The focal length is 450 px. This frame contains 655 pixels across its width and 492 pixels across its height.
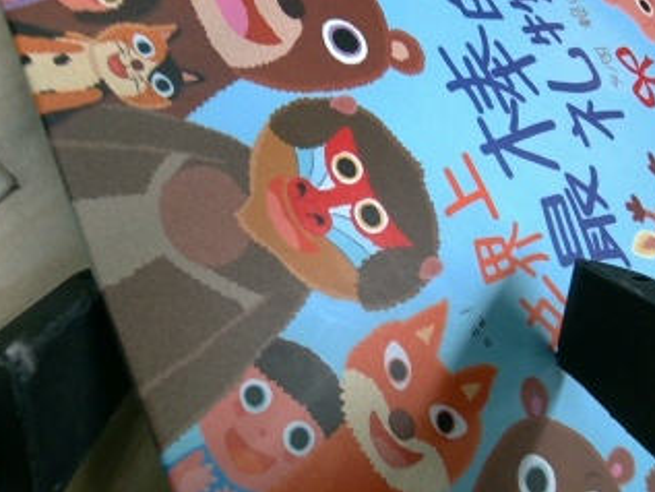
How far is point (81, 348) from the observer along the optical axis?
0.07m

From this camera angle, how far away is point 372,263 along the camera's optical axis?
8.5 cm

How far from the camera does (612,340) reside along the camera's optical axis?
8.3cm

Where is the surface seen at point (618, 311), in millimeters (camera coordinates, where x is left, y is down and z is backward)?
(-52, 12, -81)

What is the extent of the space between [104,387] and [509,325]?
0.254ft

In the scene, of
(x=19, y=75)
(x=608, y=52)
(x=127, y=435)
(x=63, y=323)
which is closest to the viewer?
(x=63, y=323)

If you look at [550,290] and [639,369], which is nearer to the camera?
[639,369]

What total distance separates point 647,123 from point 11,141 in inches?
7.32

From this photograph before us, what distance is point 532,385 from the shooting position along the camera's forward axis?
0.09 meters

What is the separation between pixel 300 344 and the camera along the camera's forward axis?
2.95 inches

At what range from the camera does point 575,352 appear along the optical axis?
0.299 feet

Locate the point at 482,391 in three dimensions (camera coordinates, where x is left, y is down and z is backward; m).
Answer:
(-0.030, 0.028, -0.087)

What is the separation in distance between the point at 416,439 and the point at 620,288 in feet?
0.15

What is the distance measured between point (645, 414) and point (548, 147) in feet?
0.22

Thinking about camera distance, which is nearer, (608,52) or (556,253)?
(556,253)

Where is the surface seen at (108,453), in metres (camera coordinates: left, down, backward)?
(0.040, 0.038, -0.081)

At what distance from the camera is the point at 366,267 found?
0.08 meters

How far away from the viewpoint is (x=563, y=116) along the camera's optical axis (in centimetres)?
12.6

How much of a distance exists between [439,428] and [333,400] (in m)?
0.02

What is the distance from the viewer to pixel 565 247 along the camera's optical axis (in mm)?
107

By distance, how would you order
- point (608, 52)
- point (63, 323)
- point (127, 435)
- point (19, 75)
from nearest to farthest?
point (63, 323)
point (127, 435)
point (19, 75)
point (608, 52)

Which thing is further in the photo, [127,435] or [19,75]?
[19,75]

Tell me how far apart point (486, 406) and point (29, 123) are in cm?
11.8
